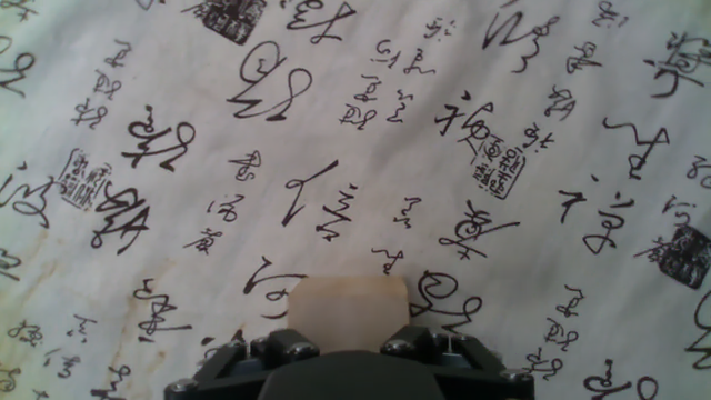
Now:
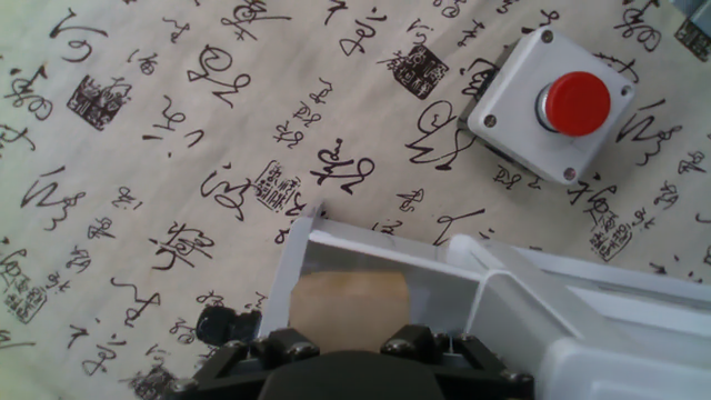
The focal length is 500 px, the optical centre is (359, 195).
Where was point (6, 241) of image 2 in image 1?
out of view
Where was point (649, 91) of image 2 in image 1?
out of view
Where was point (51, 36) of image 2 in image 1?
[245, 292]
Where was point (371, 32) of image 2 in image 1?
[619, 222]
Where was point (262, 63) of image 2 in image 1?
[493, 280]
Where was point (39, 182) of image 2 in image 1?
out of view
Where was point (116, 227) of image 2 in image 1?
out of view
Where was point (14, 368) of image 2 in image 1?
out of view
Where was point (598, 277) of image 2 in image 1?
out of view
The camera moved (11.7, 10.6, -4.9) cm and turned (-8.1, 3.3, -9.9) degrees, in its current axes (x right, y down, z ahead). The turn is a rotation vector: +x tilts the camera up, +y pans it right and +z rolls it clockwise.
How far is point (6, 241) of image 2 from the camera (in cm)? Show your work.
Match in image 1: out of view, so can't triangulate
Depth ≈ 34.8 cm
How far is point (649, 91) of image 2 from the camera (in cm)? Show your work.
Match in image 1: out of view, so can't triangulate
Depth ≈ 34.4 cm
